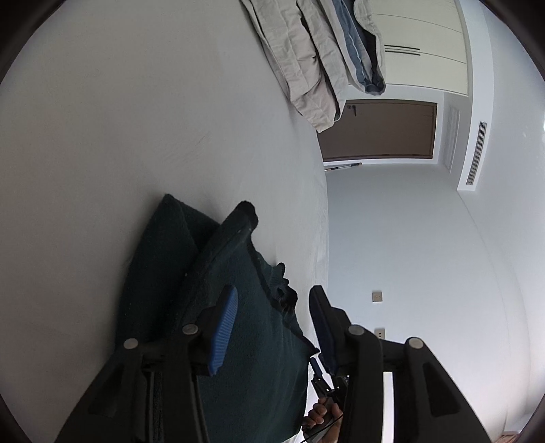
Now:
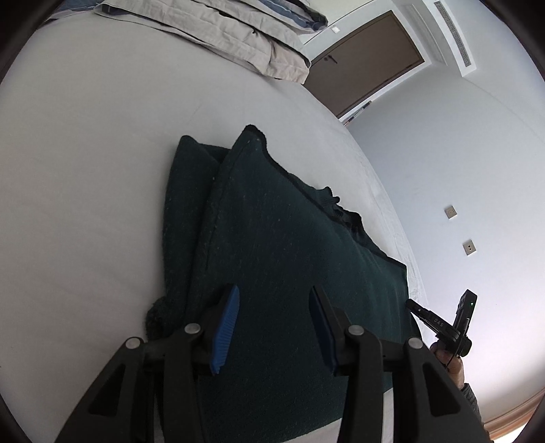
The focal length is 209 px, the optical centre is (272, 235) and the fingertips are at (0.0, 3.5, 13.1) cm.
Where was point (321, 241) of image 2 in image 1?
[255, 336]
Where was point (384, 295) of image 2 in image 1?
[287, 380]
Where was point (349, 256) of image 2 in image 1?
[273, 349]
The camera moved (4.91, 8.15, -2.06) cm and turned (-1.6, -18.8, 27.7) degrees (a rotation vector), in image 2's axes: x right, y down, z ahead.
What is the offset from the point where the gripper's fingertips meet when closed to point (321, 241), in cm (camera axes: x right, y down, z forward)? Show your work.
Match in image 1: (255, 336)
Lens distortion: too large to triangulate
Depth ≈ 23.1 cm
Right of the camera = (x − centre x) × depth / focal length = (321 − 272) × 23.1 / 209 = 5.4 cm
Down from the camera = (y − centre y) × depth / focal length = (241 − 235) × 23.1 / 209 = 0.7 cm
Offset = (right, down, depth) − fingertips = (5.4, 0.7, 23.1) − (0.0, 3.5, 13.1) = (5.4, -2.8, 10.0) cm
Between the fingers? no
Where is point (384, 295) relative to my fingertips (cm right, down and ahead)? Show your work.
Match in image 1: (287, 380)
Lens distortion: too large to triangulate
Depth ≈ 30.6 cm
Right of the camera ≈ 19.0 cm
Down from the camera ≈ 10.1 cm
Offset = (right, down, depth) − fingertips = (19.0, 10.1, 30.6) − (0.0, 3.5, 13.1) = (19.0, 6.6, 17.5) cm
Between the fingers? no
